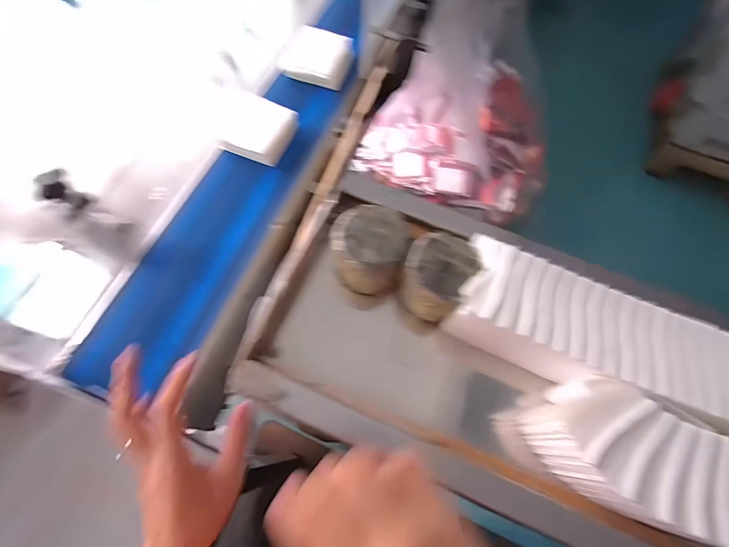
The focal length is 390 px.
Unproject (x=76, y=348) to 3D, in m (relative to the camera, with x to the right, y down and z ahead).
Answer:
(-0.375, 0.098, 0.514)

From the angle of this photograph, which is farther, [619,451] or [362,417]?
[362,417]

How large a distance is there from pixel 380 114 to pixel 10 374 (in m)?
1.336

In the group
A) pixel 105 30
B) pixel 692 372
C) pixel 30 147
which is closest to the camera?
pixel 692 372

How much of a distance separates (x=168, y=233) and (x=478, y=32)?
1.298m

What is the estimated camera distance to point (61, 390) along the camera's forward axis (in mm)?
516

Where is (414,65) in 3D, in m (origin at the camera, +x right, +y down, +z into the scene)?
(0.181, -0.752, 1.425)

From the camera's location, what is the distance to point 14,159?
0.770m

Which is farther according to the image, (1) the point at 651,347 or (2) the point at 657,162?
(2) the point at 657,162

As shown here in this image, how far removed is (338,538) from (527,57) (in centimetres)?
190.7

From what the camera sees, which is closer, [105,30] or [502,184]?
[105,30]

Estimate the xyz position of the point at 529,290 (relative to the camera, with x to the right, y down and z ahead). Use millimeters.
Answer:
(176, 18, 421)

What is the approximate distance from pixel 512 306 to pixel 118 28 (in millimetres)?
1276

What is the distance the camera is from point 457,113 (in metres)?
1.433

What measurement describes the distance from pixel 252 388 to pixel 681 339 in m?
0.450

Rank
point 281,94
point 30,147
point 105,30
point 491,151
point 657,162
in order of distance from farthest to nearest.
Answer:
point 657,162 > point 491,151 > point 105,30 > point 30,147 > point 281,94

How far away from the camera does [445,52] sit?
4.569 ft

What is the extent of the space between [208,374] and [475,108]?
4.275 ft

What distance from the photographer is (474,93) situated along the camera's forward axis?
4.613 ft

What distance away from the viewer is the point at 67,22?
3.266 feet

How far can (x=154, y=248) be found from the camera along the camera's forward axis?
0.576 metres

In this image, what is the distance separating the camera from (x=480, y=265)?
44.6 cm

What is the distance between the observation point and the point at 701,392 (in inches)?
15.29
